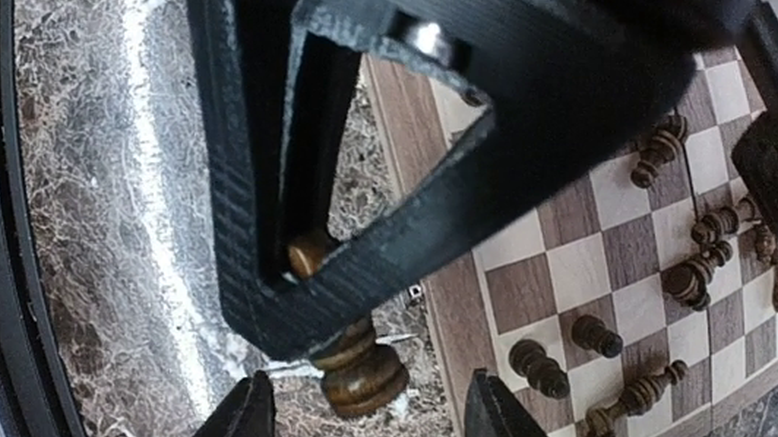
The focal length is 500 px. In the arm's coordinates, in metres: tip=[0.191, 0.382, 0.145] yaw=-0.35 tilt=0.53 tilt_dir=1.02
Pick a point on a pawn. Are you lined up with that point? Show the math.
Pawn: at (530, 358)
Spot straight below the gripper: (369, 401)
Gap right in the image ≈ 0.077 m
Gap up in the image ≈ -0.030 m, after correcting for the viewing angle (in raw pixels, the point is above the landing spot)
Image right, in the arm's axes = (cos(yaw), sin(yaw)) = (cos(-0.35), sin(-0.35)) = (0.939, -0.343)
Image up, in the arm's axes = (-sin(yaw), cos(yaw)) = (0.343, 0.939)
Move = gap right * image right + gap up * image up = 0.077 * (0.939, -0.343) + (-0.030) * (0.343, 0.939) = (0.062, -0.055) m
New position = tip + move = (0.191, 0.382) + (0.062, -0.055) = (0.253, 0.327) m
Distance to move = sqrt(0.062^2 + (-0.055)^2) = 0.083 m
Lined up (within 0.02 m)? 0.083 >= 0.02, so no
